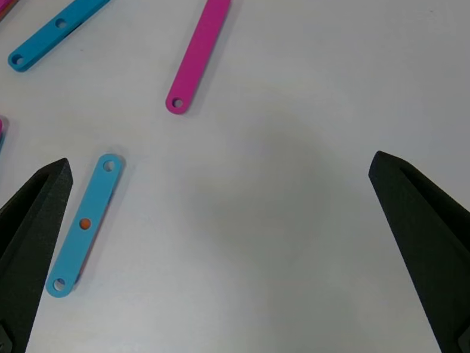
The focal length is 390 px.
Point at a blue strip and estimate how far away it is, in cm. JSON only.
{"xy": [78, 242], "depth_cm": 30.6}
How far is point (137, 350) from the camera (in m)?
0.300
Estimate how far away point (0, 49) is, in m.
0.351
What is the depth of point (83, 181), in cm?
32.6
